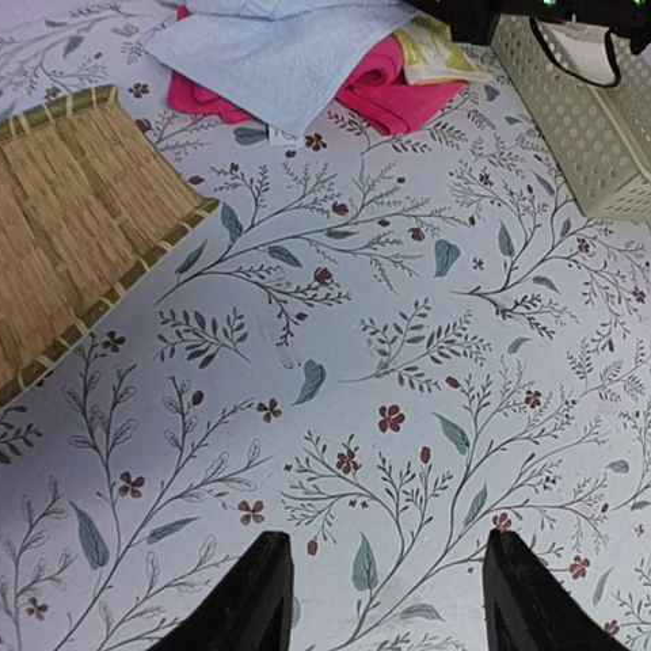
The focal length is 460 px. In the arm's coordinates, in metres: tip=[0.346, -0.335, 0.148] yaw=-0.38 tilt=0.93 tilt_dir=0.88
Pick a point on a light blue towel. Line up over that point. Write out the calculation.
Light blue towel: at (281, 68)
Spot straight below the gripper: (285, 530)
Gap right in the picture: about -0.038 m
Gap up in the picture: about 0.282 m
Picture right, in the arm's axes = (cos(yaw), sin(yaw)) = (cos(-0.38), sin(-0.38)) = (0.929, -0.371)
Picture up, in the arm's axes = (-sin(yaw), cos(yaw)) = (0.371, 0.929)
Move = gap right * picture right + gap up * picture up = -0.038 * (0.929, -0.371) + 0.282 * (0.371, 0.929) = (0.069, 0.276) m
Goal = tip + move = (0.346, -0.335) + (0.069, 0.276) = (0.415, -0.059) m
Distance to move = sqrt(0.069^2 + 0.276^2) = 0.284 m
Lined up before the move (within 0.02 m)? 0.284 >= 0.02, so no
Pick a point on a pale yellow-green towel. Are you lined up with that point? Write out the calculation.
Pale yellow-green towel: at (436, 60)
Spot straight below the gripper: (285, 530)
Gap right in the picture: about 0.079 m
Gap up in the picture: about 0.343 m
Picture right, in the arm's axes = (cos(yaw), sin(yaw)) = (cos(-0.38), sin(-0.38)) = (0.929, -0.371)
Picture up, in the arm's axes = (-sin(yaw), cos(yaw)) = (0.371, 0.929)
Move = gap right * picture right + gap up * picture up = 0.079 * (0.929, -0.371) + 0.343 * (0.371, 0.929) = (0.201, 0.289) m
Goal = tip + move = (0.346, -0.335) + (0.201, 0.289) = (0.547, -0.046) m
Distance to move = sqrt(0.201^2 + 0.289^2) = 0.352 m
Lined up (within 0.02 m)? 0.352 >= 0.02, so no
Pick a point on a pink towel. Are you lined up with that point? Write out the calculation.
Pink towel: at (396, 107)
Spot straight below the gripper: (285, 530)
Gap right in the picture: about 0.056 m
Gap up in the picture: about 0.301 m
Picture right, in the arm's axes = (cos(yaw), sin(yaw)) = (cos(-0.38), sin(-0.38)) = (0.929, -0.371)
Picture up, in the arm's axes = (-sin(yaw), cos(yaw)) = (0.371, 0.929)
Move = gap right * picture right + gap up * picture up = 0.056 * (0.929, -0.371) + 0.301 * (0.371, 0.929) = (0.164, 0.259) m
Goal = tip + move = (0.346, -0.335) + (0.164, 0.259) = (0.510, -0.076) m
Distance to move = sqrt(0.164^2 + 0.259^2) = 0.307 m
Lined up (within 0.02 m)? 0.307 >= 0.02, so no
